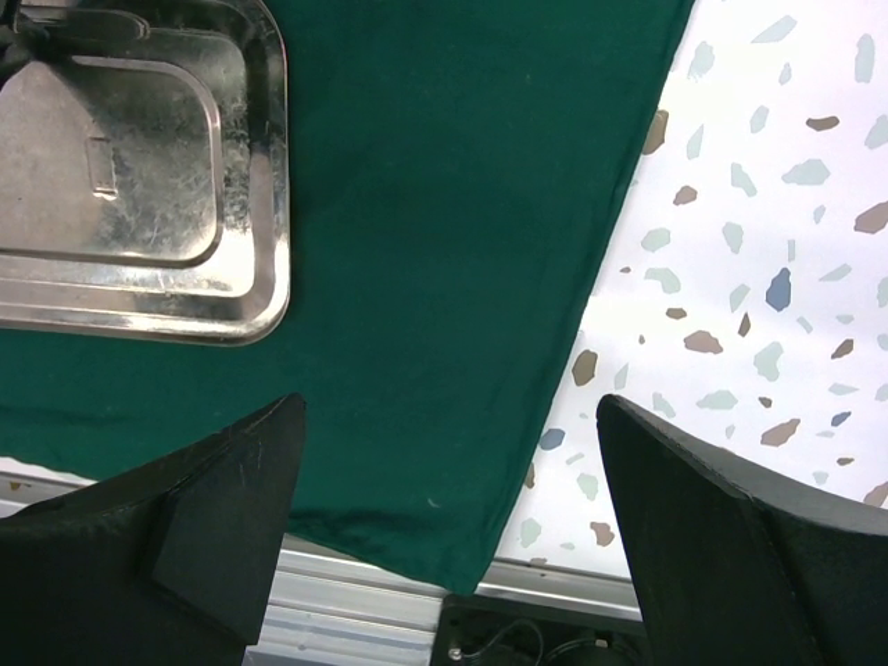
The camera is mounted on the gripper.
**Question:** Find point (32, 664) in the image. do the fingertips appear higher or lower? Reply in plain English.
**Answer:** The fingertips are higher in the image.

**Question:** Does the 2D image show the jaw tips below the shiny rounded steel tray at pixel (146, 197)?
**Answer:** Yes.

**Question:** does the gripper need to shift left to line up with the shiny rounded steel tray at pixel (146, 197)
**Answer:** yes

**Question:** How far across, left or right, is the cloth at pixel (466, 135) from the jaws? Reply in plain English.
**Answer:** Around 0.6cm right.

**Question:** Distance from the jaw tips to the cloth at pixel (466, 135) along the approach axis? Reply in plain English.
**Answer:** The cloth at pixel (466, 135) is 15.0cm ahead.

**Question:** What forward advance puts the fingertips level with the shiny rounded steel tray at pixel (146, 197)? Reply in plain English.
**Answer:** The shiny rounded steel tray at pixel (146, 197) is 13.7cm ahead.

